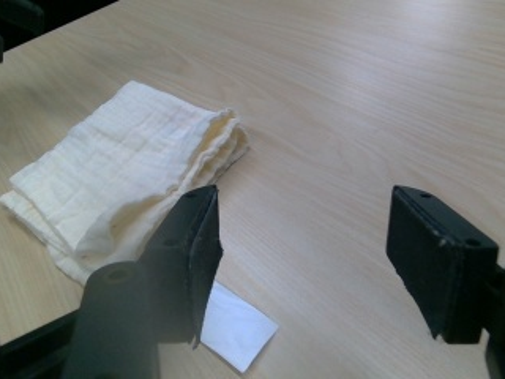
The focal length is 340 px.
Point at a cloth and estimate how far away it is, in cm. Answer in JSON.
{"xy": [130, 168], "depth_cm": 24.8}
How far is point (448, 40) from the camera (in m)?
0.320
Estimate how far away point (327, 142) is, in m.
0.254
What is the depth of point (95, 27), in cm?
48.5
